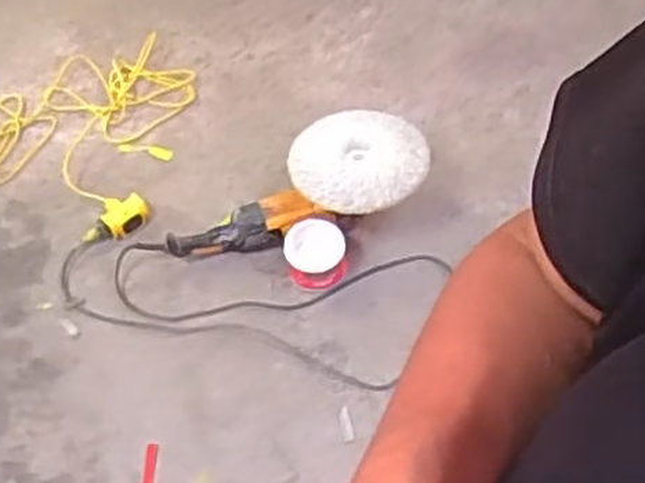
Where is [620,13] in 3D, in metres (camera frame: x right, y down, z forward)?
(0.618, -0.477, 1.971)

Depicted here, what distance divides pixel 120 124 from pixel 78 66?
0.193m

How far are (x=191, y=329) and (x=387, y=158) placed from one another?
453 millimetres

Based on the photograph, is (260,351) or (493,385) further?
(260,351)

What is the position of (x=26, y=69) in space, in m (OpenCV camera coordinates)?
(-0.643, -0.373, 1.962)

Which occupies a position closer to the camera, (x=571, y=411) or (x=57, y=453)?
(x=571, y=411)

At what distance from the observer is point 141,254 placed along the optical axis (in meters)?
1.642

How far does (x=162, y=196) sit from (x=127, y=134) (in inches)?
7.07

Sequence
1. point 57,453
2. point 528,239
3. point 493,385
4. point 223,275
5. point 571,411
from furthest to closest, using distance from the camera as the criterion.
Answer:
1. point 223,275
2. point 57,453
3. point 528,239
4. point 493,385
5. point 571,411

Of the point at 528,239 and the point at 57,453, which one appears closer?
the point at 528,239

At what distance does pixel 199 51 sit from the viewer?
1.990m

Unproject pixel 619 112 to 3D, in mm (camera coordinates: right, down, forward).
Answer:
(116, -51, 370)

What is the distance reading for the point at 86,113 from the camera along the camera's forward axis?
188.9 cm

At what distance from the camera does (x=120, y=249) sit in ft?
5.443

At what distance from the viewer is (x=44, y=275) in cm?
165.7

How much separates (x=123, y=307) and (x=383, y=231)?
484 millimetres

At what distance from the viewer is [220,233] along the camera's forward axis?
1649 mm

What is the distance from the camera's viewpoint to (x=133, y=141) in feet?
6.030

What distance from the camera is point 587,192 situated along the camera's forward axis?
0.378 meters

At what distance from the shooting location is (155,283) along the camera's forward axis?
1.645 meters

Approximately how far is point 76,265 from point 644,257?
1437 mm

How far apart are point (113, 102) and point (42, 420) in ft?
2.289

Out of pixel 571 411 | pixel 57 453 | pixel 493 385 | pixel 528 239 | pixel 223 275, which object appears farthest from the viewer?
pixel 223 275
